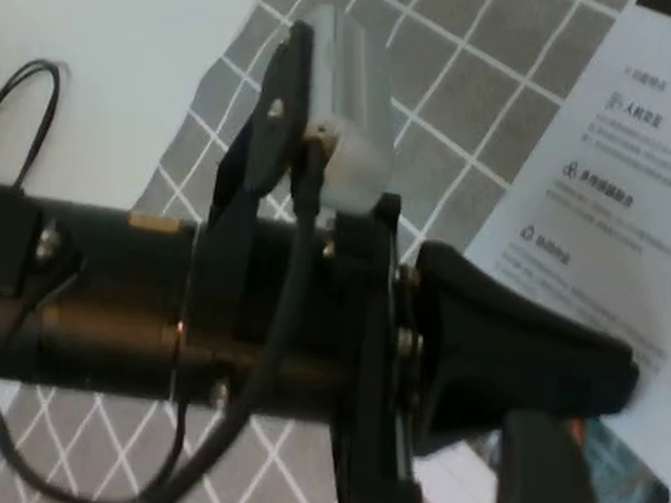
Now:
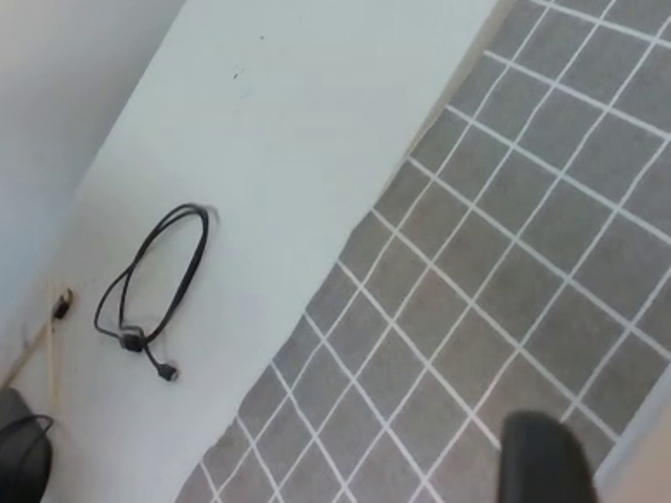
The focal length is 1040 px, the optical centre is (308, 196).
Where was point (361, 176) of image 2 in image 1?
[213, 22]
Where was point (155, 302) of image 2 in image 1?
[6, 166]
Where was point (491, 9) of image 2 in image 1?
out of view
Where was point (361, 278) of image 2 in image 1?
[214, 127]
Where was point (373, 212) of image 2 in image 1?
[223, 59]
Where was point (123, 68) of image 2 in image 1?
out of view
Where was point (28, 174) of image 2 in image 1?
out of view
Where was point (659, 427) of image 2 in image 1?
[496, 254]
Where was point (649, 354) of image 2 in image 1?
[488, 185]
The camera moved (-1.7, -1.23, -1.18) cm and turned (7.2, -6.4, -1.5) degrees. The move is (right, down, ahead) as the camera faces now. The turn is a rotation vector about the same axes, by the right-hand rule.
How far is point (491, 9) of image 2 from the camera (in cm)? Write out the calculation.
In image 1: out of view, so can't triangulate
Estimated depth ≈ 56.6 cm
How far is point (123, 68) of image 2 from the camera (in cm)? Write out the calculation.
In image 1: out of view, so can't triangulate
Estimated depth ≈ 111.6 cm
